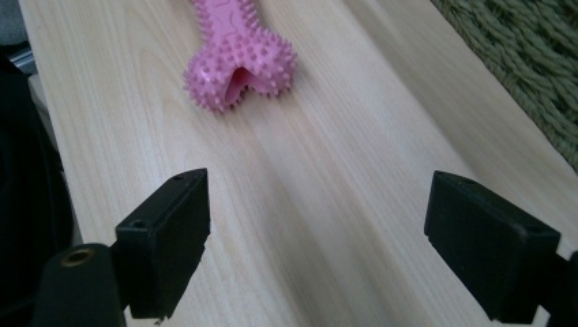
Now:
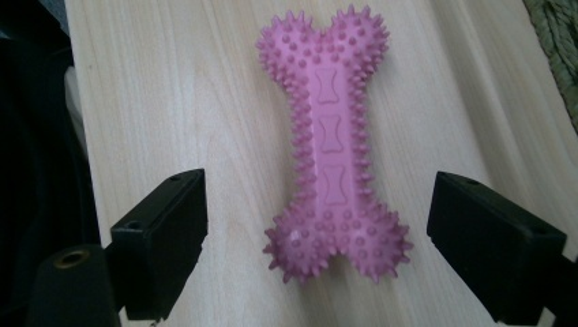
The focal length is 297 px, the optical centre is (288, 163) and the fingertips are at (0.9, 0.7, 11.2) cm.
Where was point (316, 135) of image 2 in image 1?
out of view
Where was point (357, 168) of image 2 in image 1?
[243, 10]
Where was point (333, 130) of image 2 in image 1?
out of view
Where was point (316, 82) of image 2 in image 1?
out of view
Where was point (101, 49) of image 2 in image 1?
[46, 12]
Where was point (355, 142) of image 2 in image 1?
out of view
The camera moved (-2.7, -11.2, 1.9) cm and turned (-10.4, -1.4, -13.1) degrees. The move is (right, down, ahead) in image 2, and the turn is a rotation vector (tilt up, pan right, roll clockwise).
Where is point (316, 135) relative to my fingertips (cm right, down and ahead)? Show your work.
Match in image 1: out of view, so can't triangulate
Depth ≈ 12.1 cm
Right of the camera = (x - centre x) * depth / focal length = (316 - 288) * 12.1 / 297 = 1.1 cm
Down from the camera = (y - centre y) * depth / focal length = (135 - 163) * 12.1 / 297 = -1.1 cm
From the fingertips = (right, down, depth) - fingertips = (1.1, -1.1, 12.1) - (0.9, 0.7, 11.2) = (0.2, -1.8, 0.9) cm
Is that point where the fingertips would close? maybe
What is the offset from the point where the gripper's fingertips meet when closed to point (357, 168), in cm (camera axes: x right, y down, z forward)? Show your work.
Match in image 1: (243, 10)
Lens distortion: small
Without the rotation = (243, 10) rotated by (10.4, 1.4, 13.1) degrees = (292, -72)
Disparity in y = -72 - 168 = -240 px
Pixels from centre = -72 - 163 = -235 px
Depth = (focal length * move down - pixels from centre * move ahead) / disparity = (297 * (-11.2) - (-235) * 1.9) / (-240) = (-3326.4 - (-446.5)) / (-240) = -2879.9 / (-240) = 12.0 cm
Right of the camera = (x - centre x) * depth / focal length = (357 - 288) * 12.0 / 297 = 2.8 cm
Down from the camera = (y - centre y) * depth / focal length = (168 - 163) * 12.0 / 297 = 0.2 cm
From the fingertips = (right, down, depth) - fingertips = (2.8, 0.2, 12.0) - (0.9, 0.7, 11.2) = (1.9, -0.5, 0.8) cm
Is that point where the fingertips would close? maybe
